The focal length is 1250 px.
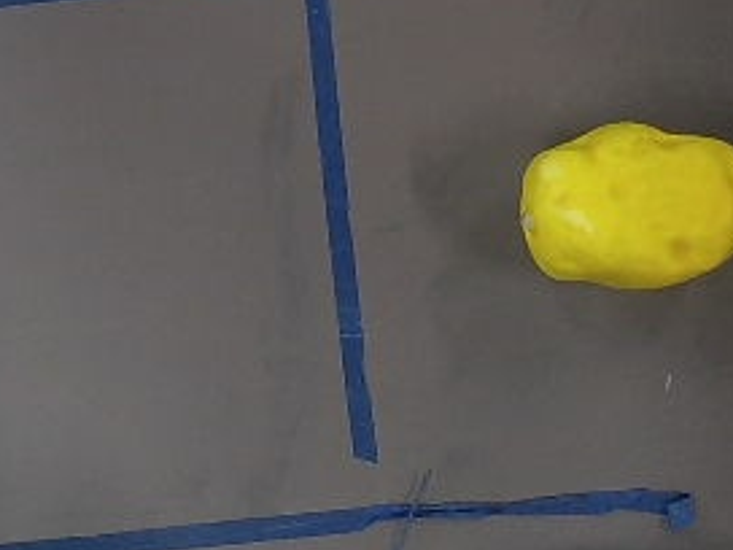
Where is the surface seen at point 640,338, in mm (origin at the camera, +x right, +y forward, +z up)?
(113, 538, -26)

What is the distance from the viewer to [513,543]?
53.0 centimetres

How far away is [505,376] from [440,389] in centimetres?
2.7

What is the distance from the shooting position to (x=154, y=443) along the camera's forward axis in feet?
1.699

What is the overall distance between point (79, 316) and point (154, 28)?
0.127 m

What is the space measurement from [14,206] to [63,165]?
0.088 feet

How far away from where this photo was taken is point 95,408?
0.516 m

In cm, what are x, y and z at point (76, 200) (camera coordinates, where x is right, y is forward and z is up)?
(-12.3, 51.9, 3.2)

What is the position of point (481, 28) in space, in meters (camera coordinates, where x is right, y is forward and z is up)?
(0.048, 0.538, 0.105)

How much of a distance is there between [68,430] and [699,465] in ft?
0.862

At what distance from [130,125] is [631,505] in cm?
26.3

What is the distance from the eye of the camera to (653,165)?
1.605 feet

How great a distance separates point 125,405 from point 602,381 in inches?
7.85

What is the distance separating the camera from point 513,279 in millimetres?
535

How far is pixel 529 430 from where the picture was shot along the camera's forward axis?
20.97 inches

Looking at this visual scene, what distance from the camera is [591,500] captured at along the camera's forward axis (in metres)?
0.534

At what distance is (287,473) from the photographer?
52.3 centimetres

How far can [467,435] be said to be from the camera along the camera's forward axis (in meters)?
0.530
